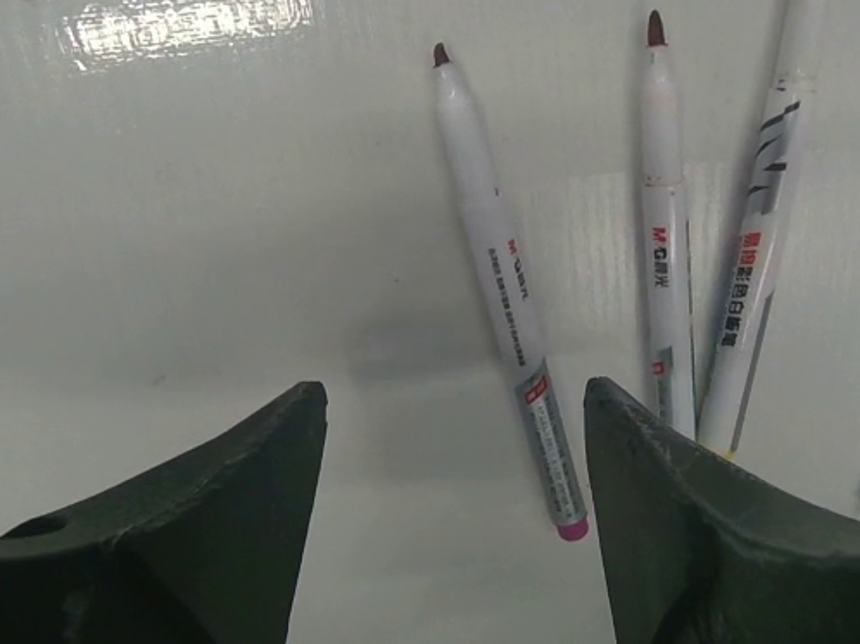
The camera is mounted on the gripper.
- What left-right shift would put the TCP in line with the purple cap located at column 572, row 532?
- Right 1.2 in.
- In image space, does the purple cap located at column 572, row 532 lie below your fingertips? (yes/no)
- Yes.
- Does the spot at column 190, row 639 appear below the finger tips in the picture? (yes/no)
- Yes.
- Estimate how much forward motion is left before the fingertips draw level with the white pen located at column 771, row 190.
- 1.3 in.
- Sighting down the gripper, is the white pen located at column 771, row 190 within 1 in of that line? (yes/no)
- No.
